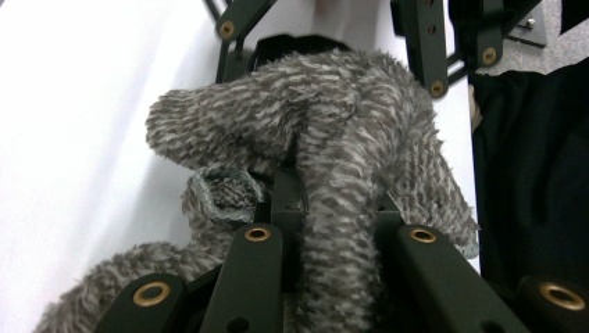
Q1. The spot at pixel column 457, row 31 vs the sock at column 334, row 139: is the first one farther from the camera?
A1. Yes

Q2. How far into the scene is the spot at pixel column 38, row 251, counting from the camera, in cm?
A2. I'd estimate 13 centimetres.

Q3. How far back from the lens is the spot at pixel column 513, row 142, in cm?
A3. It's 26 centimetres away.

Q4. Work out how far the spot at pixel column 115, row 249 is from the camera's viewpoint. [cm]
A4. It's 14 centimetres away.

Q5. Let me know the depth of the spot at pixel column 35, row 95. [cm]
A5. Maybe 15 centimetres.

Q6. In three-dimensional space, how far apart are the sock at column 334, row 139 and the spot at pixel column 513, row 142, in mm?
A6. Straight line: 259 millimetres.

